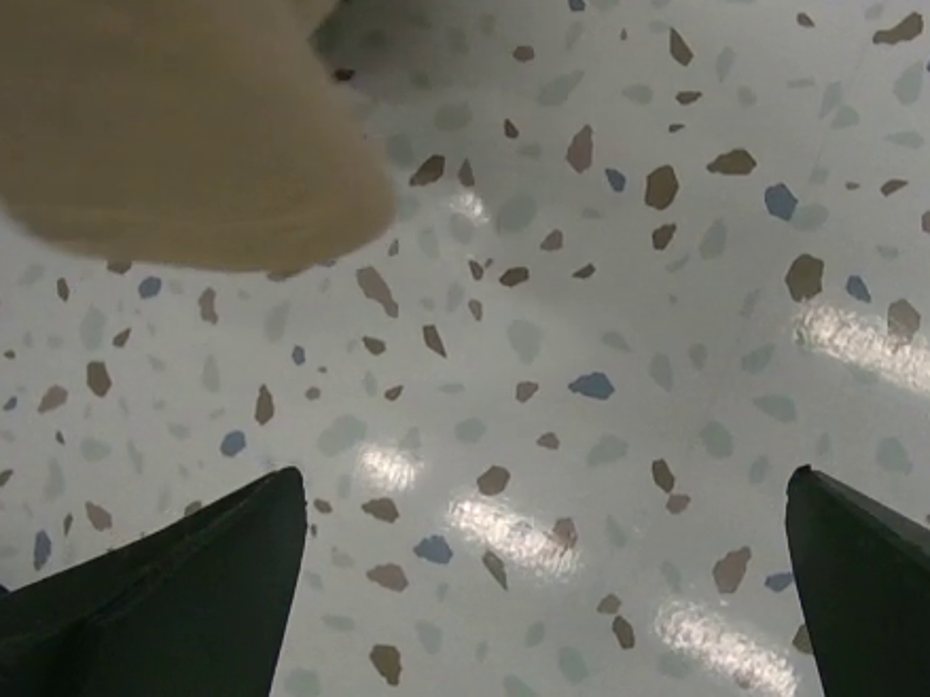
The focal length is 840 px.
What lateral correction lines the TCP up with the tan cloth at x=102, y=28? I need it in centimetres. Format: JSON Use signs: + is right.
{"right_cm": -9.7}

Moving forward 20 centimeters along where it's aimed, does the hand stay short of the tan cloth at x=102, y=28? Format: JSON
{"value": false}

